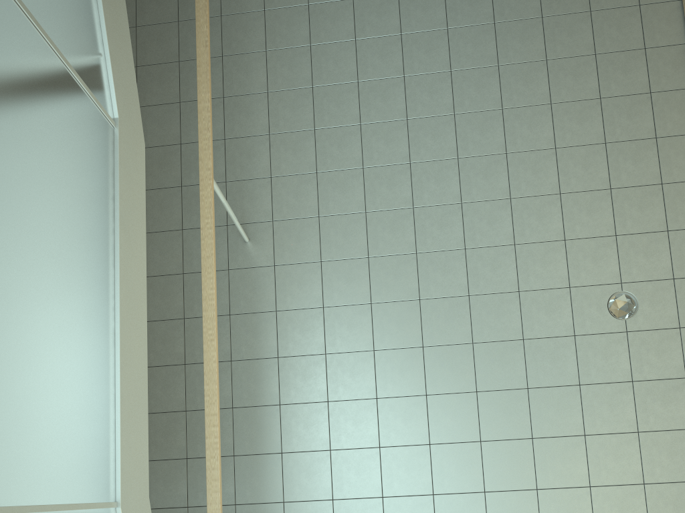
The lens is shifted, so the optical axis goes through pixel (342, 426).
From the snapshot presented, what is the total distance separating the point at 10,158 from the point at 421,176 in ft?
9.35

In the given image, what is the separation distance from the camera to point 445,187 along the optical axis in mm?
3845

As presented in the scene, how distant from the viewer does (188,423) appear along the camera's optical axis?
383cm

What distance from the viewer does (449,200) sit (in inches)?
151

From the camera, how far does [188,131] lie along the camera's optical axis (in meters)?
4.08

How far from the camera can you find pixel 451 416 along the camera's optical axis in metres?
3.67

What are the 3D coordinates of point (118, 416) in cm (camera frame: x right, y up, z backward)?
(-85, 4, -215)

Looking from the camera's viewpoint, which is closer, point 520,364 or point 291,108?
point 520,364

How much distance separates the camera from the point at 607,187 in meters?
3.74

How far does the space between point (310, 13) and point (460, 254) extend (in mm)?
2119

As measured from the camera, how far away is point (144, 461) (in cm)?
234

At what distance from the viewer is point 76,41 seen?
2.04m

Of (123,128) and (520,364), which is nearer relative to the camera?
(123,128)

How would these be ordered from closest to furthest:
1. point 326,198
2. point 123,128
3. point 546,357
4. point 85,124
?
point 85,124
point 123,128
point 546,357
point 326,198

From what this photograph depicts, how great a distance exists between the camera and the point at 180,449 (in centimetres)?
382

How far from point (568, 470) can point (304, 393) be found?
1757 mm

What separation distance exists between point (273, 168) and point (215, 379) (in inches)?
74.0

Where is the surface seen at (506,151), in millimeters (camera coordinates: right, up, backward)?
(1103, 1853, -3833)

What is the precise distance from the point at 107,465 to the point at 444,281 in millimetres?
2547

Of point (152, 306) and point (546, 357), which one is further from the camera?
point (152, 306)

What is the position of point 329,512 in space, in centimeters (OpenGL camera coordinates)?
(-8, -56, -367)

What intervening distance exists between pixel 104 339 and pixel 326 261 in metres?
2.08

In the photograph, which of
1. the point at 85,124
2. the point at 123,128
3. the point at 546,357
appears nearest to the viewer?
the point at 85,124
